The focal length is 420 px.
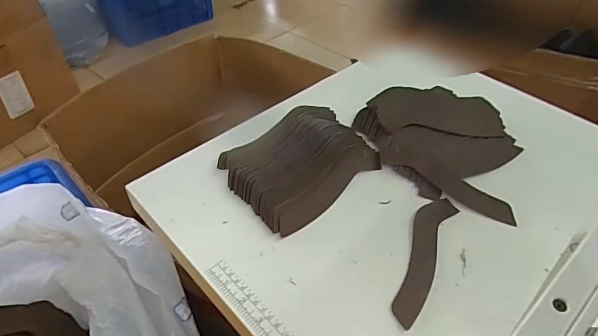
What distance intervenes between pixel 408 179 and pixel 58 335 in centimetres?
45.9

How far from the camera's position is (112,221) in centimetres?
59.1

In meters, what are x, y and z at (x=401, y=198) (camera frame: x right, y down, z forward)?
(0.118, 0.035, 0.484)

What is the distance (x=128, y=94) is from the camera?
3.073 feet

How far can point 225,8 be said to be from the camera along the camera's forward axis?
2.59 metres

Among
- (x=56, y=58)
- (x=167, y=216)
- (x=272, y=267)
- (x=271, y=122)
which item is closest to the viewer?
(x=272, y=267)

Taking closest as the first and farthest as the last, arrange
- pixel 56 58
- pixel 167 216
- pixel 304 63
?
pixel 167 216
pixel 304 63
pixel 56 58

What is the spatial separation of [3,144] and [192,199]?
5.404ft

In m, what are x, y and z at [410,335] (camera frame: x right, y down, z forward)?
(0.099, 0.148, 0.371)

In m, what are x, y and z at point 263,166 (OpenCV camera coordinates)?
(-0.041, -0.002, 0.486)

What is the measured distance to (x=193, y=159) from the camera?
528mm

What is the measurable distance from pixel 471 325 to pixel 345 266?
0.410 ft

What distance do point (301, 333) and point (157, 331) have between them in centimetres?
22.1

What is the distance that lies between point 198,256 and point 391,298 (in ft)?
0.64

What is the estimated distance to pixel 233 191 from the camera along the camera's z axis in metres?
0.48

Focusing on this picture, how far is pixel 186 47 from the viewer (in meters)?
1.01

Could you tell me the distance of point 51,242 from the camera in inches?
23.32

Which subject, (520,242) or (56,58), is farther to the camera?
(56,58)

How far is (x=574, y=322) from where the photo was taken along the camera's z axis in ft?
1.20

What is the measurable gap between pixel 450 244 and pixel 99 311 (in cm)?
41.2

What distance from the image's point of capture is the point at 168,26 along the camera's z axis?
2326 mm

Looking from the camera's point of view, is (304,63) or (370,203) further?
(304,63)

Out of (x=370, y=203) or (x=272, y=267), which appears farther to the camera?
(x=370, y=203)
